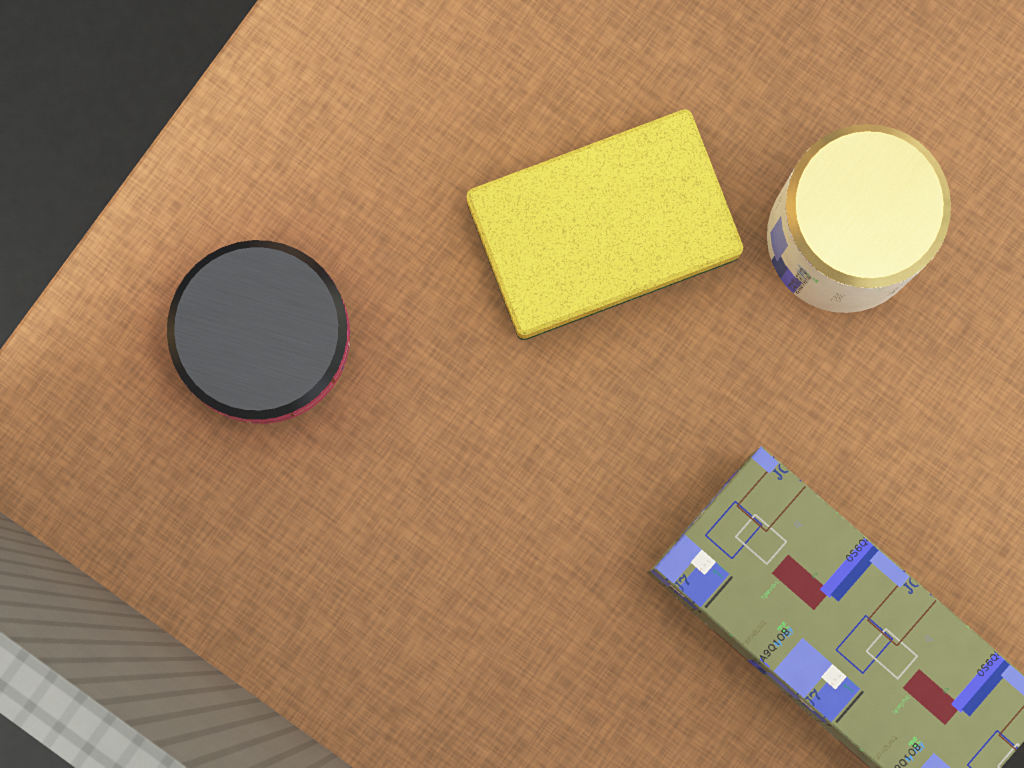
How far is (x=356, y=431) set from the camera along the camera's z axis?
1.49 metres

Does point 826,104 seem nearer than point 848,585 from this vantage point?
No

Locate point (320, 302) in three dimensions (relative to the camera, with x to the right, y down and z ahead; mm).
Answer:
(-90, -38, 1461)

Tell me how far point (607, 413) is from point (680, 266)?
80 mm

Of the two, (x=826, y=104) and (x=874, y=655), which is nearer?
(x=874, y=655)

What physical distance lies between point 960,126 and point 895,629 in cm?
25.7

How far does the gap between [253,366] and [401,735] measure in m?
0.19

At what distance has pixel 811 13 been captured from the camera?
1.51 metres

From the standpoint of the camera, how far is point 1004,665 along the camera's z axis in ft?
4.63

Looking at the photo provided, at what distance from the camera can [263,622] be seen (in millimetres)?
1483

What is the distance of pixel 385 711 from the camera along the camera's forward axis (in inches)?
58.23

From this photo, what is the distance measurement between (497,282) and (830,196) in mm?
182

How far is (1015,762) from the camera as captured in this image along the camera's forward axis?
85.88 inches

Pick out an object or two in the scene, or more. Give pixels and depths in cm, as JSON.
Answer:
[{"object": "sponge", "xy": [604, 224], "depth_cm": 147.2}]

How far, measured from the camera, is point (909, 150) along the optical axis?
139.2 cm

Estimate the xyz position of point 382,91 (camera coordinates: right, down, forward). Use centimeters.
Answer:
(-6.3, -14.1, 150.5)

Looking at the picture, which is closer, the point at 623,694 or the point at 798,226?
the point at 798,226

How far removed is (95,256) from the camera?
1.50 metres
